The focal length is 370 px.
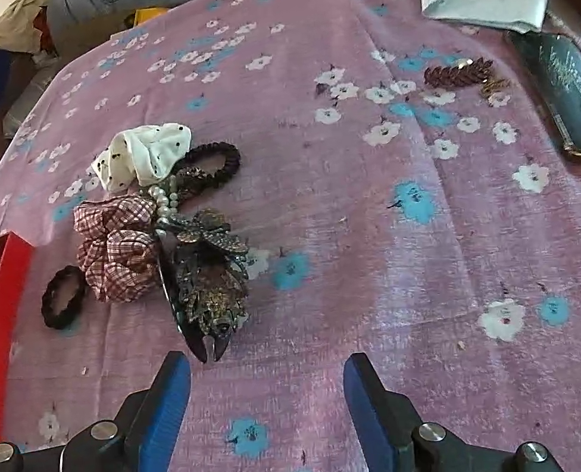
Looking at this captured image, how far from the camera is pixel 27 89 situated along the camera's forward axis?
142.9 cm

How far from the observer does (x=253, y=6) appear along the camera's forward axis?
43.0cm

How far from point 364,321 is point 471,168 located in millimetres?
121

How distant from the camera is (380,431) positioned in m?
0.076

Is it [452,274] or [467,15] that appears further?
[467,15]

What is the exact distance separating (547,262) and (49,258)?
401 millimetres

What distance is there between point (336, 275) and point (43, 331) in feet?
0.825

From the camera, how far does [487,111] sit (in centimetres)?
23.0

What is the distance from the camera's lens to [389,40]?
0.301 m

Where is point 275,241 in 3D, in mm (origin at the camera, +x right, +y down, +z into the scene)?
(-9, 4, 228)

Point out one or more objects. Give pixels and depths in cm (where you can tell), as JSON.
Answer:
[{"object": "plaid scrunchie", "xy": [118, 244], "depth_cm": 22.2}, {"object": "white dotted scrunchie", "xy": [147, 152], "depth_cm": 25.6}, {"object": "black hair tie", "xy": [64, 298]}, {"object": "phone", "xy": [576, 105]}, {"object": "ornate clip", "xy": [210, 283], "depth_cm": 19.0}, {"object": "small brown hair clip", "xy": [457, 75], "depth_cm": 24.9}]

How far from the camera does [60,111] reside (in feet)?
1.595

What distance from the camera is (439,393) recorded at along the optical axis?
15.6 centimetres

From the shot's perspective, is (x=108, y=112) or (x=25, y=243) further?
(x=108, y=112)

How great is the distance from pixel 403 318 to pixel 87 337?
221 millimetres

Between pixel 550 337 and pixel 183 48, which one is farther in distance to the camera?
pixel 183 48

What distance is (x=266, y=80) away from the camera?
0.321 meters

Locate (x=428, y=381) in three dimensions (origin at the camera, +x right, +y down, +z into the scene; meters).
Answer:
(0.069, 0.070, 0.160)
